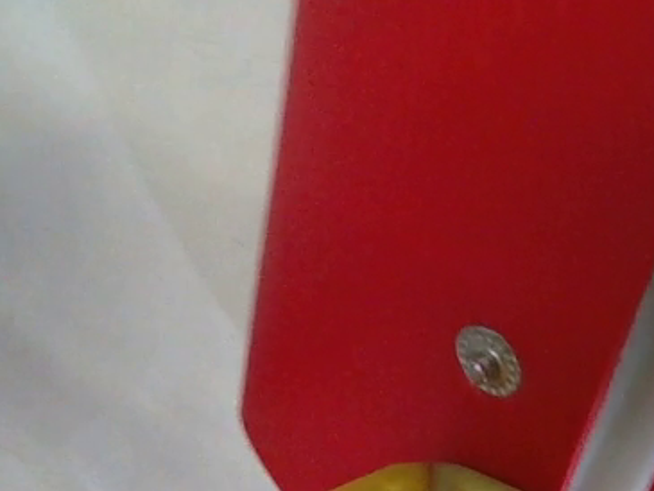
**Question:** Depth of point (128, 192) from the viewer? Round it.
**Answer:** roughly 16cm

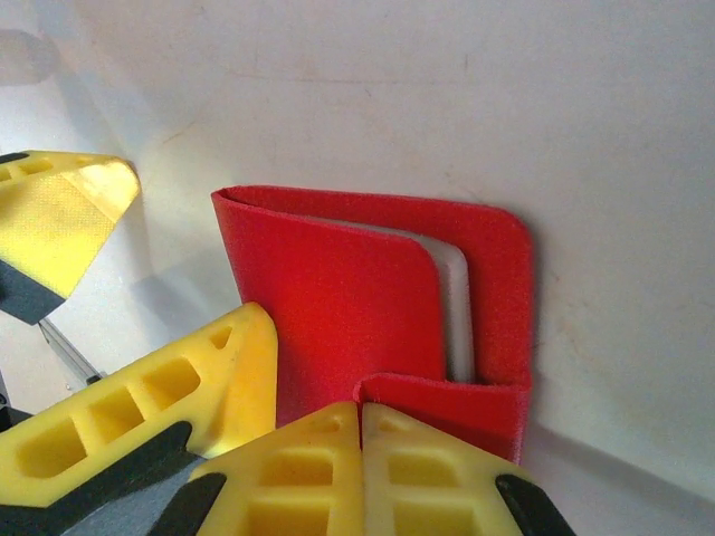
**Question:** Depth of point (456, 131) from the viewer? Round it.
**Answer:** roughly 7cm

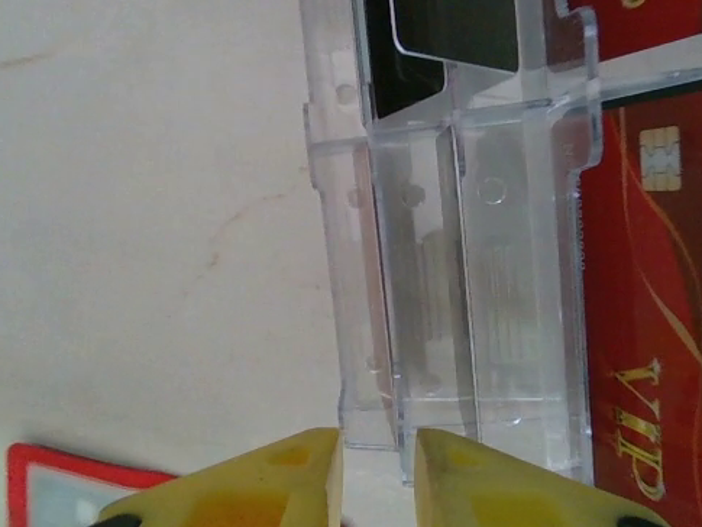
**Question:** Depth of point (113, 68) from the viewer? Round it.
**Answer:** roughly 22cm

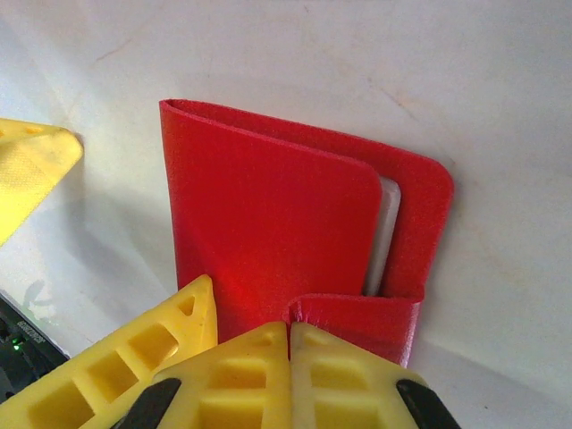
**Question:** Depth of point (501, 391) from the viewer? Round it.
**Answer:** roughly 9cm

